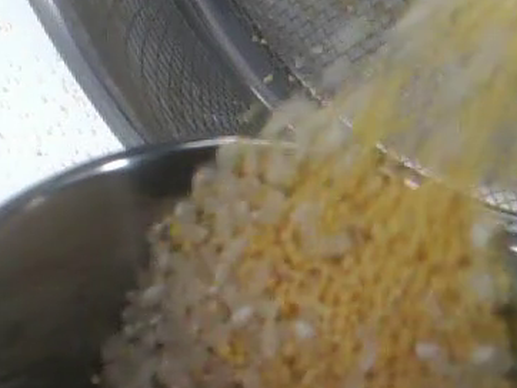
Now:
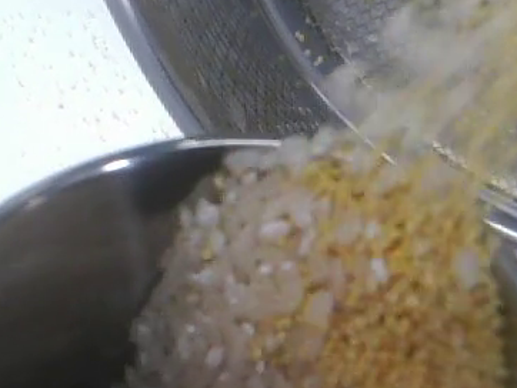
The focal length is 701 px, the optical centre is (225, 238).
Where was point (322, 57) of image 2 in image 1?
[271, 75]
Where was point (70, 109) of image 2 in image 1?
[47, 154]
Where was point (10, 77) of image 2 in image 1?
out of view
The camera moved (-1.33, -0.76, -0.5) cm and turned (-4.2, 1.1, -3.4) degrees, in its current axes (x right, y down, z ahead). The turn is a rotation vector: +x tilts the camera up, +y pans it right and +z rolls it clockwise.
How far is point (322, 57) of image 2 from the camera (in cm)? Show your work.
Same point in image 1: (271, 75)
Lens distortion: small
With the camera's turn undone = (271, 75) rotated by (4.2, -1.1, 3.4) degrees = (270, 23)
Shift in x = 270 − 322 = -52 px
Pixels from centre = 270 − 225 = 45 px
Depth = (focal length × move right − pixels from centre × move ahead) / shift = (701 × (-1.33) − 45 × (-0.5)) / (-52) = (-932.33 − (-22.5)) / (-52) = -909.83 / (-52) = 17.5 cm
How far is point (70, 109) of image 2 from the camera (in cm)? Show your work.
Same point in image 1: (47, 154)
Lens distortion: small
With the camera's turn undone = (47, 154) rotated by (4.2, -1.1, 3.4) degrees = (37, 90)
Shift in x = 37 − 70 = -33 px
Pixels from centre = 37 − 225 = -188 px
Depth = (focal length × move right − pixels from centre × move ahead) / shift = (701 × (-1.33) − (-188) × (-0.5)) / (-33) = (-932.33 − 94) / (-33) = -1026.33 / (-33) = 31.1 cm
